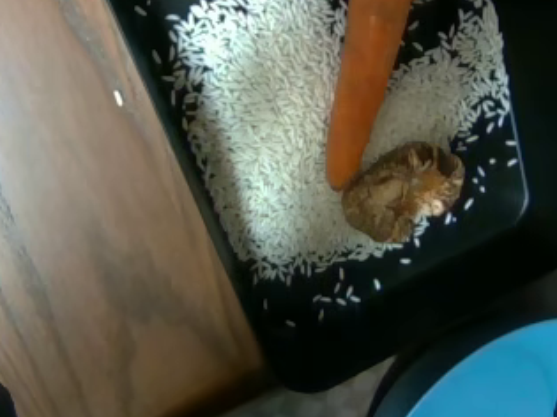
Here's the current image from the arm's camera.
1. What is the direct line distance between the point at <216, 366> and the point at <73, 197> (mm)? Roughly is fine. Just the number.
115
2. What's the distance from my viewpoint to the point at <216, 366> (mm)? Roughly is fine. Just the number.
301
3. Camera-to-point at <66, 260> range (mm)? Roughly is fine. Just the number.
262
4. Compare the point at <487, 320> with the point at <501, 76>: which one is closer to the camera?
point at <501, 76>
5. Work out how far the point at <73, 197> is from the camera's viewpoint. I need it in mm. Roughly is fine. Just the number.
255
